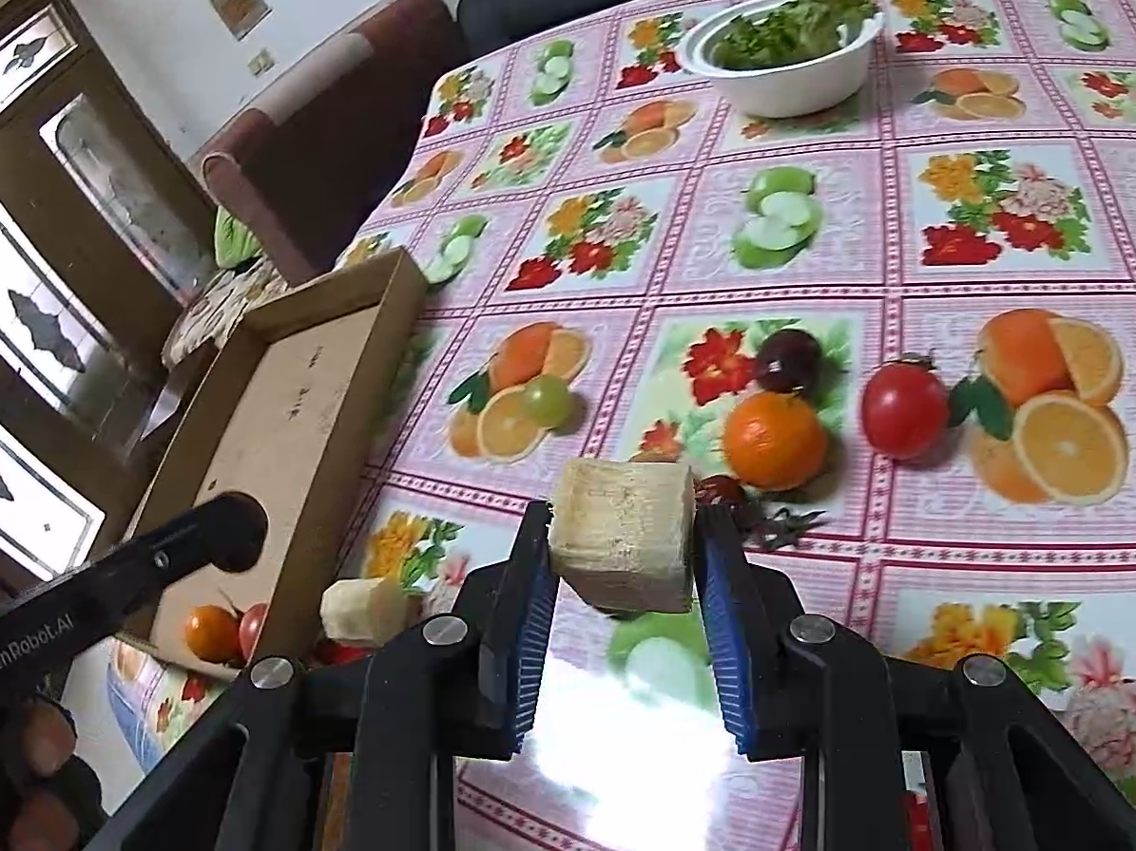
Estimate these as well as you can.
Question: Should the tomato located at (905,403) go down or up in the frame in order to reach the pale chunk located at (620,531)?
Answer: Down

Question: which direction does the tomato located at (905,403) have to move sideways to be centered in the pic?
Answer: Left

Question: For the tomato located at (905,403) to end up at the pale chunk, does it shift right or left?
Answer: Left

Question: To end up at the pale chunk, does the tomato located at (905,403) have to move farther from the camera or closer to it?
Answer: Closer

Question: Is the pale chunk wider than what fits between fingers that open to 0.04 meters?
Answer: No

